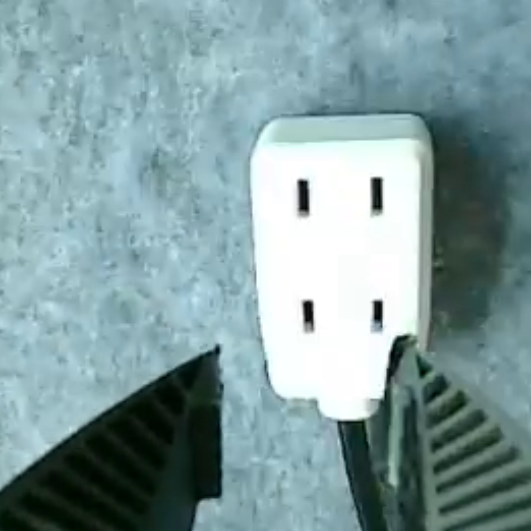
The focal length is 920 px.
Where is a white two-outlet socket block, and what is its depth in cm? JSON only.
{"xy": [338, 257], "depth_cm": 14.9}
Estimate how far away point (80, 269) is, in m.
0.181
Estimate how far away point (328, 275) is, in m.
0.150
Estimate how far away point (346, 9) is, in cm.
15.6
